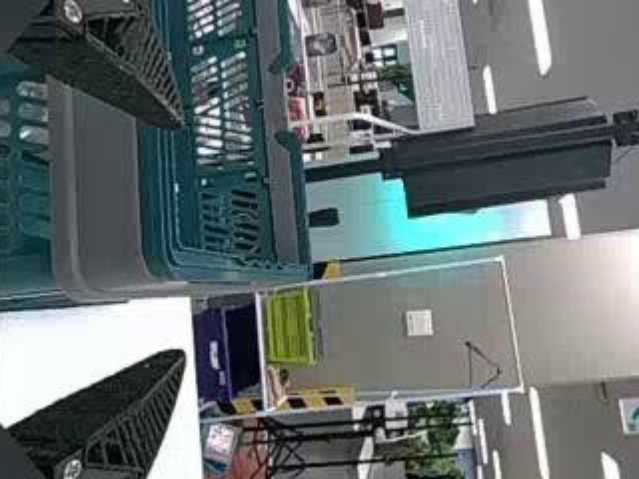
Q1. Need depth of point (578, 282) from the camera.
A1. 1.964 meters

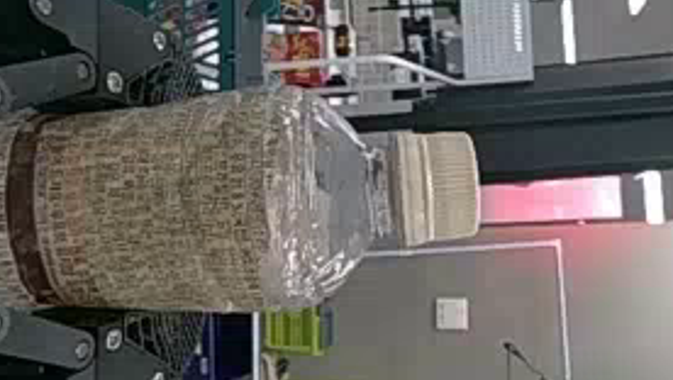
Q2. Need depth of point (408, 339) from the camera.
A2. 2.129 meters

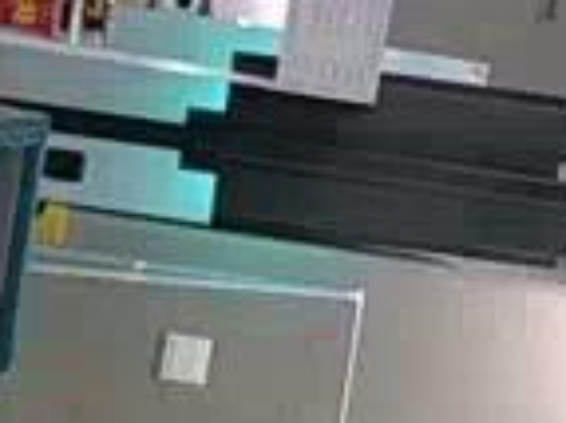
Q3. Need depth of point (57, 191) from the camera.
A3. 2.306 meters

